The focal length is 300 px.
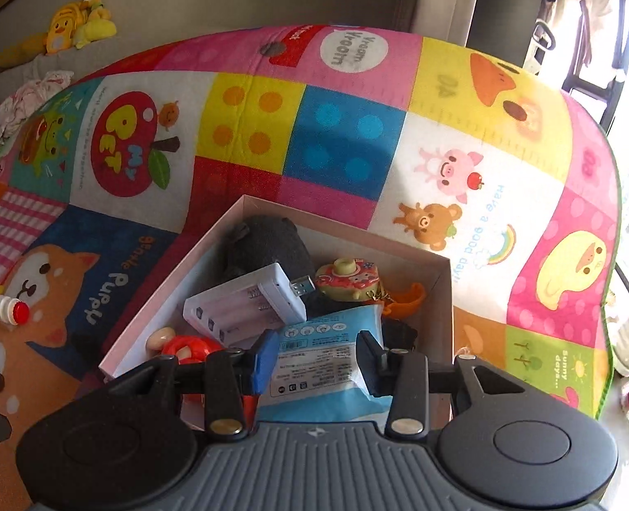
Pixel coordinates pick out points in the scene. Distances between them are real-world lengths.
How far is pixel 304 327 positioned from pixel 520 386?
0.149 m

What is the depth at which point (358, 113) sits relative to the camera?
10.59 inches

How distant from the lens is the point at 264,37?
28.5cm

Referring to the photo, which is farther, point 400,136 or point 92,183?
point 92,183

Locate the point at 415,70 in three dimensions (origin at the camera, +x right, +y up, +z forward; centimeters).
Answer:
(10.2, 19.0, 26.0)

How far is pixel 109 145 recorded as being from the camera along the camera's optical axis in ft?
0.993

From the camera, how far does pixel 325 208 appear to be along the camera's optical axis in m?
0.309

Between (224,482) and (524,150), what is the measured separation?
352mm

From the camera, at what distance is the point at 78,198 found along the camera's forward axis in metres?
0.323

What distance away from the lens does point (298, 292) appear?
0.223 m

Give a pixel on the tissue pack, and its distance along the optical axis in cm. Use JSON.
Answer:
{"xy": [333, 356], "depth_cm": 16.4}

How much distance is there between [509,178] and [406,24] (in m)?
0.343

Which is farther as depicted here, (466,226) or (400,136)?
(466,226)

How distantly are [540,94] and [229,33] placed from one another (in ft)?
1.264

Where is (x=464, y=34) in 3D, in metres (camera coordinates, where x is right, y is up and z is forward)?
(0.253, 0.378, 0.372)

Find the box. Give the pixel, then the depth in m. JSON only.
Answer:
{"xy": [156, 303], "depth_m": 0.178}

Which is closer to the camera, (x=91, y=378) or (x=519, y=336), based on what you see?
(x=91, y=378)

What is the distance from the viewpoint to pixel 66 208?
1.044ft

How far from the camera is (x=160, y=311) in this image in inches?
7.22
